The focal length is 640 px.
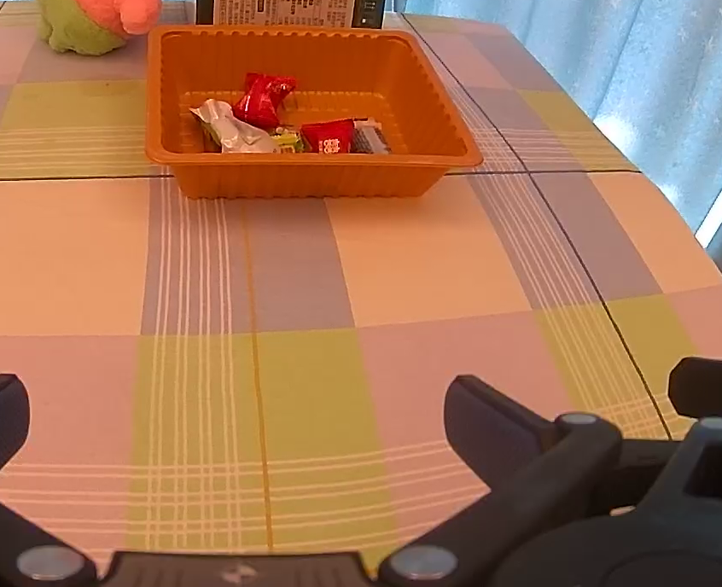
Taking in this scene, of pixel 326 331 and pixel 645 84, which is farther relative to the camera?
pixel 645 84

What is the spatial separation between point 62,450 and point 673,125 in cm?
112.0

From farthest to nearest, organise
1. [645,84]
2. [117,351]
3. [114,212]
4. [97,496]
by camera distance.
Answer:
1. [645,84]
2. [114,212]
3. [117,351]
4. [97,496]

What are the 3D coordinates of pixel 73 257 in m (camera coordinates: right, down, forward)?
(-0.211, -0.025, 0.437)

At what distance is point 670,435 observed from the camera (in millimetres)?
425

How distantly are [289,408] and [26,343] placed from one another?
0.178 metres

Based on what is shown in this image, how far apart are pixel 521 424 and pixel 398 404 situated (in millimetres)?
301

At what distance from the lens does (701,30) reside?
36.86 inches

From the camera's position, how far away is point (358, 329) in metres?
0.447

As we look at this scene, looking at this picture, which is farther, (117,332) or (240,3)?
(240,3)

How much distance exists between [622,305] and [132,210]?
1.364ft

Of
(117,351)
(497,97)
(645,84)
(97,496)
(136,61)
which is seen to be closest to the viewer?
(97,496)

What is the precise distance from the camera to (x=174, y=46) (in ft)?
1.852

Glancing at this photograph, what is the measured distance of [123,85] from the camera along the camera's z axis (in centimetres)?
60.9

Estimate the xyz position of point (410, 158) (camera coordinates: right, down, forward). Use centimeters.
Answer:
(4.1, -10.6, 49.8)

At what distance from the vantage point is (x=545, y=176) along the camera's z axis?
24.76 inches

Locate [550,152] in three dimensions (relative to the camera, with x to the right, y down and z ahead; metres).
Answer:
(0.210, -0.147, 0.665)

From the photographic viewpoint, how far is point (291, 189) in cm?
51.8

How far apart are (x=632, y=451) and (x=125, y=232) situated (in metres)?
0.439

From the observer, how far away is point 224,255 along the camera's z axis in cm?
47.1

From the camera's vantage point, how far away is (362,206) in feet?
1.775

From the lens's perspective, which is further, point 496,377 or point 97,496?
point 496,377

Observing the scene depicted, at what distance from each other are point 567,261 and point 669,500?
0.490m
